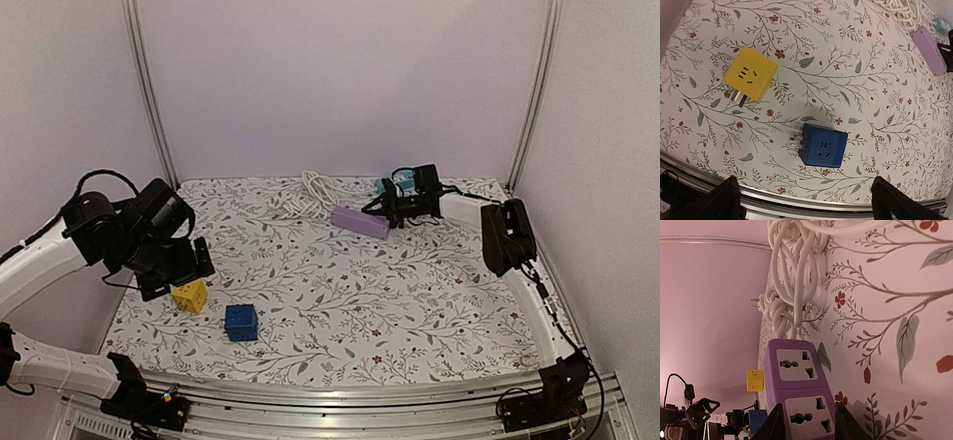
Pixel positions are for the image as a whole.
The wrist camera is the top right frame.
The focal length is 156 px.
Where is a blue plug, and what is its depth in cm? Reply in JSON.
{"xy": [823, 146], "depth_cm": 22.2}
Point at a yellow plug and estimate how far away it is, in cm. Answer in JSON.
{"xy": [750, 74], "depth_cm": 19.8}
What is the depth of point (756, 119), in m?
0.257
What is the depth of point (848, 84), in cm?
29.6
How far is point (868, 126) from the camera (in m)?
0.308
